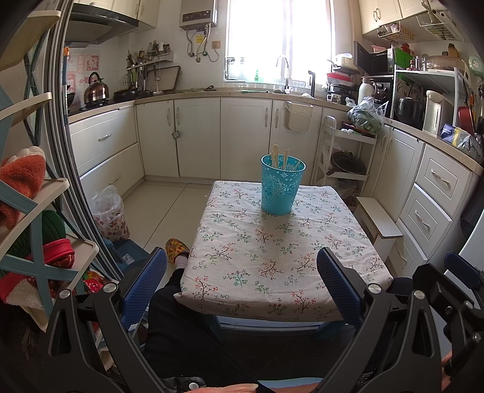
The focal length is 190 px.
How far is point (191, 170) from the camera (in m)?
1.496
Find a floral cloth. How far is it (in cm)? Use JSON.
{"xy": [272, 260], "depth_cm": 41.2}
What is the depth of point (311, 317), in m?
0.313
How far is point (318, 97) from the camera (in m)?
1.490
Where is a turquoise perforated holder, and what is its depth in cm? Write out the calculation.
Pixel: (282, 185)
Endpoints: (261, 184), (298, 186)
Size in pixels = √((298 - 261)² + (186 - 184)²) = 37 px
Actual size ≈ 10.6 cm
Depth = focal length · actual size / size in pixels = 190 · 10.6 / 37 = 54.4 cm
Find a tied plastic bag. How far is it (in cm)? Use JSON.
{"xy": [107, 211], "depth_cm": 79.8}
